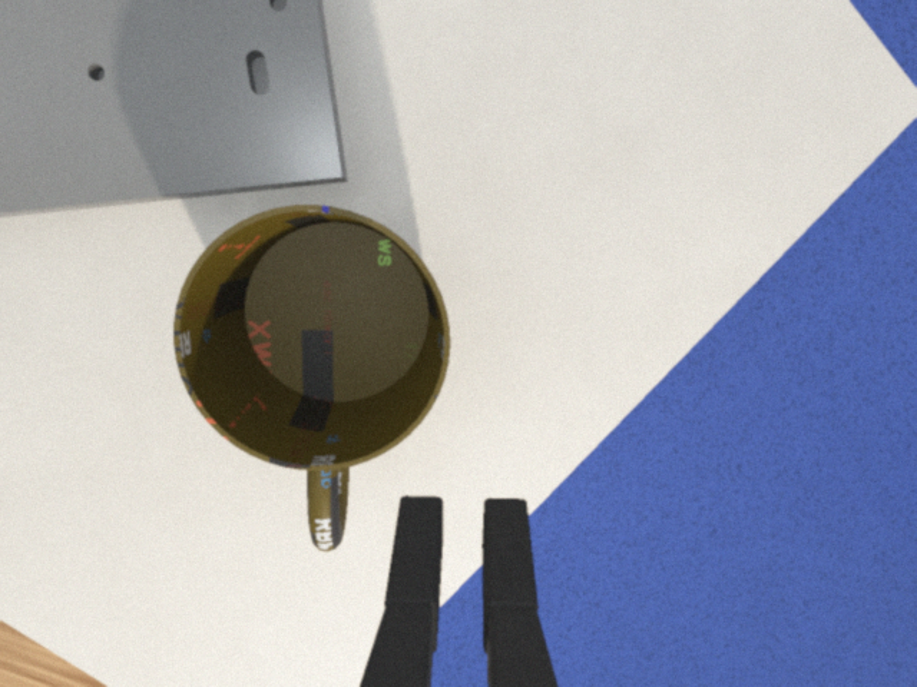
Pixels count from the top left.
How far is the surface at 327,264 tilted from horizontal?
0 deg
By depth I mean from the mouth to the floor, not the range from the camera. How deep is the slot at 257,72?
8mm
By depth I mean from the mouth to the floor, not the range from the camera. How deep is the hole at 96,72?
7mm
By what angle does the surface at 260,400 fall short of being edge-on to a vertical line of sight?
3 deg
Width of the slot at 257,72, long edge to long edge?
6mm
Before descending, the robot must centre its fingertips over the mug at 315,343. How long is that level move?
49mm
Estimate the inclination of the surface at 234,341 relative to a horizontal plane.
86 deg
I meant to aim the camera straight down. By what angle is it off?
13 deg
